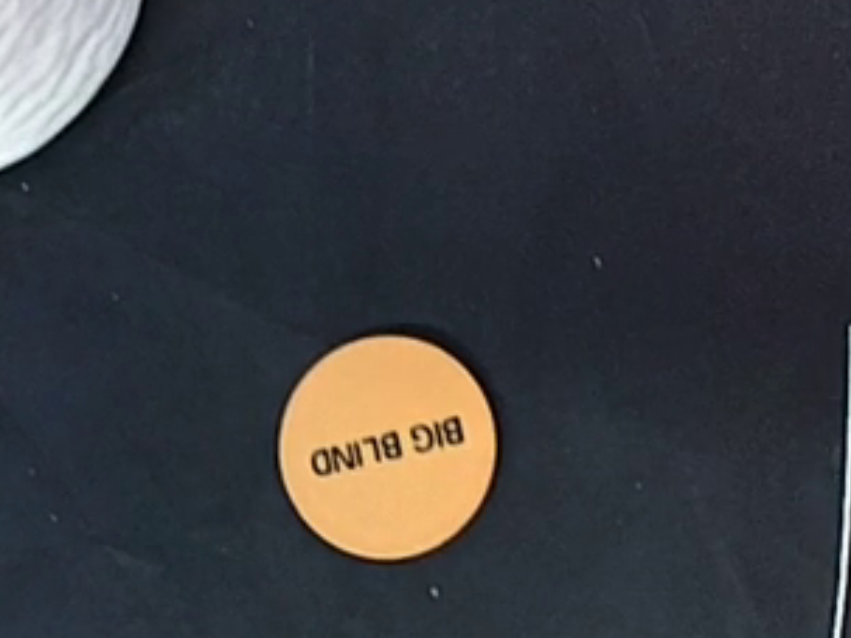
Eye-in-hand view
Jaw opening for the orange disc? Reply in plain English.
About 48 mm across.
What distance is the orange disc from the camera at? Reply in plain English.
I'd estimate 210 mm.
